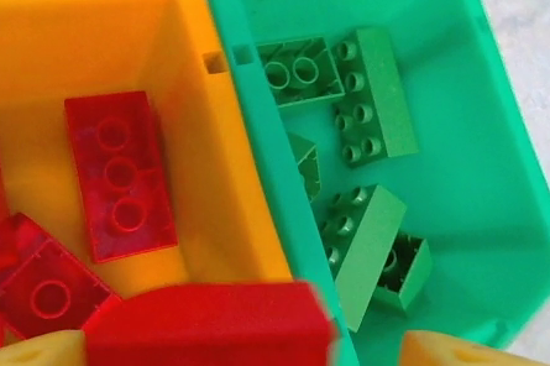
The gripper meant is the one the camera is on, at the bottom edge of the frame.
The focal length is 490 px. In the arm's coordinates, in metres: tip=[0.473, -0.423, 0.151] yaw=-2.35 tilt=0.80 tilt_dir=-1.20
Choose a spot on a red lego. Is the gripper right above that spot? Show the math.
Red lego: pixel (113, 129)
Where the gripper would land: (245, 358)
Gap right in the image ≈ -0.015 m
Gap up in the image ≈ 0.076 m
Image right, in the arm's axes = (cos(yaw), sin(yaw)) = (cos(-2.35), sin(-2.35)) = (-0.703, -0.711)
Image up, in the arm's axes = (-sin(yaw), cos(yaw)) = (0.711, -0.703)
Move = gap right × image right + gap up × image up = -0.015 × (-0.703, -0.711) + 0.076 × (0.711, -0.703) = (0.065, -0.043) m
Goal = tip + move = (0.473, -0.423) + (0.065, -0.043) = (0.538, -0.466) m
Distance to move = √(0.065² + (-0.043)²) = 0.078 m
Lined up (within 0.02 m)? 0.078 ≥ 0.02, so no
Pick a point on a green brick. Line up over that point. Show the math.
Green brick: pixel (409, 265)
Where the gripper would land: (245, 358)
Gap right in the image ≈ 0.119 m
Gap up in the image ≈ 0.026 m
Image right, in the arm's axes = (cos(yaw), sin(yaw)) = (cos(-2.35), sin(-2.35)) = (-0.703, -0.711)
Image up, in the arm's axes = (-sin(yaw), cos(yaw)) = (0.711, -0.703)
Move = gap right × image right + gap up × image up = 0.119 × (-0.703, -0.711) + 0.026 × (0.711, -0.703) = (-0.065, -0.103) m
Goal = tip + move = (0.473, -0.423) + (-0.065, -0.103) = (0.408, -0.526) m
Distance to move = √((-0.065)² + (-0.103)²) = 0.122 m
Lined up before moving (within 0.02 m)? 0.122 ≥ 0.02, so no
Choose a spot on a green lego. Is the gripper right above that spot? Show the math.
Green lego: pixel (373, 123)
Where the gripper would land: (245, 358)
Gap right in the image ≈ 0.102 m
Gap up in the image ≈ 0.092 m
Image right, in the arm's axes = (cos(yaw), sin(yaw)) = (cos(-2.35), sin(-2.35)) = (-0.703, -0.711)
Image up, in the arm's axes = (-sin(yaw), cos(yaw)) = (0.711, -0.703)
Move = gap right × image right + gap up × image up = 0.102 × (-0.703, -0.711) + 0.092 × (0.711, -0.703) = (-0.006, -0.137) m
Goal = tip + move = (0.473, -0.423) + (-0.006, -0.137) = (0.467, -0.560) m
Distance to move = √((-0.006)² + (-0.137)²) = 0.137 m
Lined up (within 0.02 m)? 0.137 ≥ 0.02, so no
